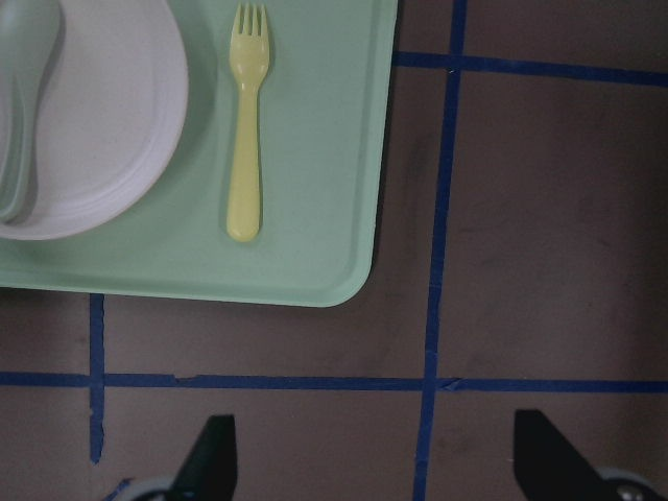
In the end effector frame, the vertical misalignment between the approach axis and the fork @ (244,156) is 10.5 cm up.
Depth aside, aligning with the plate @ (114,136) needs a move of 16.3 cm left and 11.8 cm up.
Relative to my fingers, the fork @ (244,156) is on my left.
